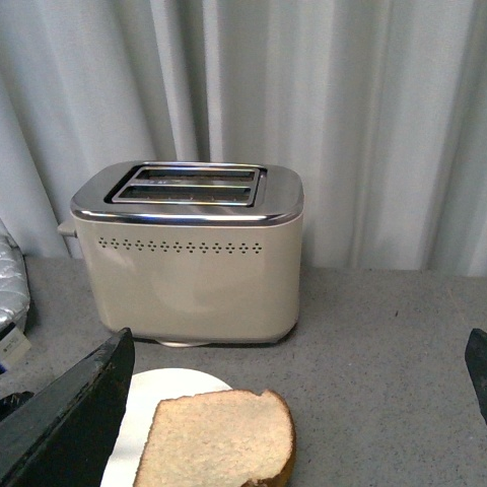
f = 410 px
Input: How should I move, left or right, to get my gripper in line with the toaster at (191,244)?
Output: That's left.
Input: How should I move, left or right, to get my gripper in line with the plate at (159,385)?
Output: That's left.
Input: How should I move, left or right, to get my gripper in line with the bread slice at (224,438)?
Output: That's left.
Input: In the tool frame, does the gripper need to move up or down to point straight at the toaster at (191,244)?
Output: Go down.
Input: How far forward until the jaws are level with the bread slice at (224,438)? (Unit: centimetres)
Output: About 14.9 centimetres, forward only.
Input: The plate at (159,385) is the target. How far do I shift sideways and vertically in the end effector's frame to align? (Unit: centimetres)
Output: You'd move 11.5 centimetres to the left and 27.4 centimetres down.
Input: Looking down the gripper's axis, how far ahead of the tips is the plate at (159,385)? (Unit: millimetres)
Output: Looks like 225 millimetres.
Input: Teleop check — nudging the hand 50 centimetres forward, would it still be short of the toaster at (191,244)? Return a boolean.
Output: false
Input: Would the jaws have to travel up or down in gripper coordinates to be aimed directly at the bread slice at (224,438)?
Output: Go down.
